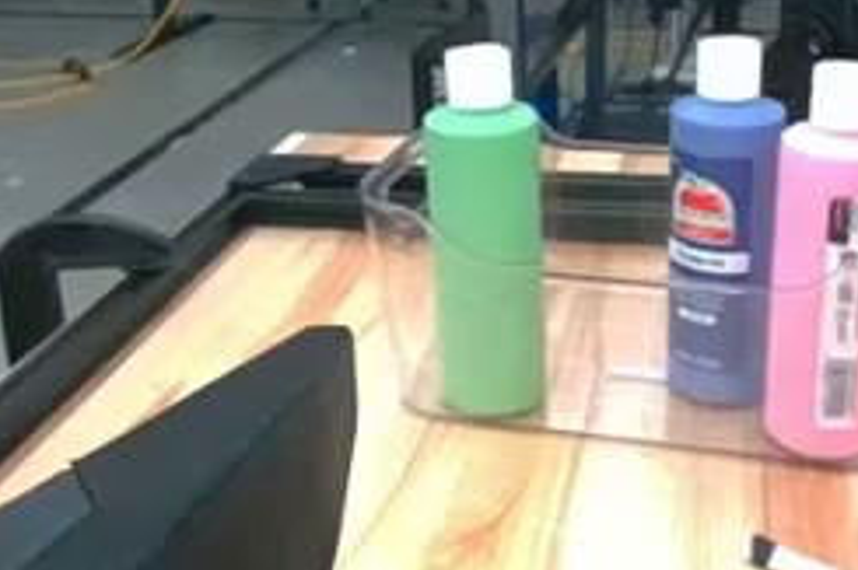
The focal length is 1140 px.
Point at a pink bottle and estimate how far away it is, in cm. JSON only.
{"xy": [842, 173], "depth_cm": 43.8}
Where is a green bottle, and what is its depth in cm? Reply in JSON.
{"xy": [481, 127], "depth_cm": 46.7}
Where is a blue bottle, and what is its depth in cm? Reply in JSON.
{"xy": [733, 120], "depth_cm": 46.0}
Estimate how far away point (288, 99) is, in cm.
369.7
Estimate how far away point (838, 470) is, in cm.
47.9
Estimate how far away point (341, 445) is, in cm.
10.0
